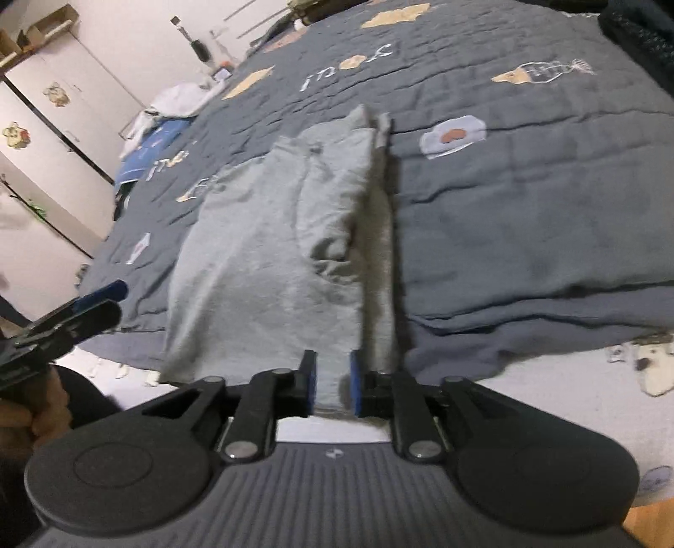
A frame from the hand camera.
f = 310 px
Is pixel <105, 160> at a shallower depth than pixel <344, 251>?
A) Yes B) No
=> B
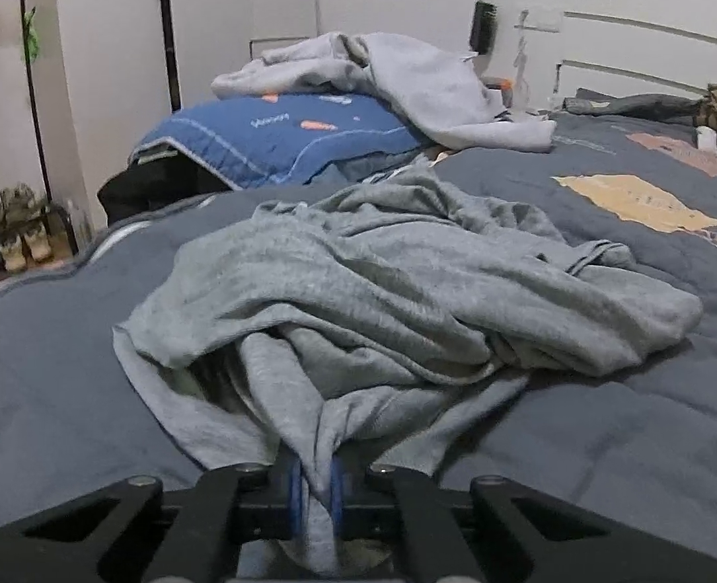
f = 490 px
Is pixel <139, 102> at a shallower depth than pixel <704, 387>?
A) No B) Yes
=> A
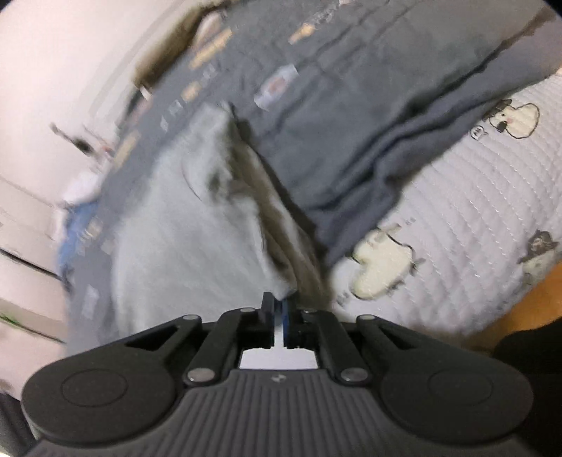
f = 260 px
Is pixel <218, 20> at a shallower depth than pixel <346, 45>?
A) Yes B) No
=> B
